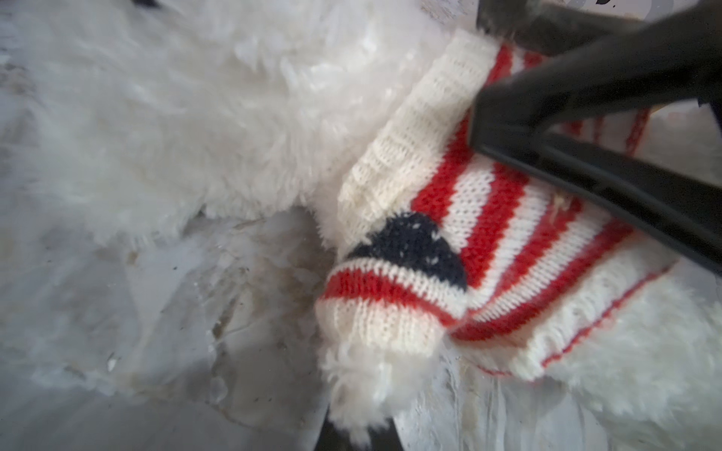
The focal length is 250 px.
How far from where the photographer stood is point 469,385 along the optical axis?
0.140 metres

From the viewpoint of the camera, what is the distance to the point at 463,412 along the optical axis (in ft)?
0.438

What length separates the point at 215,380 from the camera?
0.098m

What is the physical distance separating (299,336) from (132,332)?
6.2 cm

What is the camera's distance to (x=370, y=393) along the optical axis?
0.065 metres

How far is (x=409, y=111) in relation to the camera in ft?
0.263

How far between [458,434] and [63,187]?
0.179m

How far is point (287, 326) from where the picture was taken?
4.49 inches

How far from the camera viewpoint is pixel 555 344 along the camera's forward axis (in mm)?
75

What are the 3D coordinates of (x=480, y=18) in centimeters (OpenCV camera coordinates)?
(4.1, -6.7, 8.3)

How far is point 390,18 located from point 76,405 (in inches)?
6.03

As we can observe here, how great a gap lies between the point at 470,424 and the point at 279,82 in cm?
16.6

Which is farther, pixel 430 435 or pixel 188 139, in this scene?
pixel 430 435

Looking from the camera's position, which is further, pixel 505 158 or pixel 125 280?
pixel 125 280

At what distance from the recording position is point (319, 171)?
0.261 feet

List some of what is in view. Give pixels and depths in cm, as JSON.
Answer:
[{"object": "sleeve", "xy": [382, 312], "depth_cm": 6.8}]

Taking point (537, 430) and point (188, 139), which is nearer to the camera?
point (188, 139)

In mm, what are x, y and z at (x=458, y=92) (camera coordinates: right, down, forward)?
(33, -43, 80)
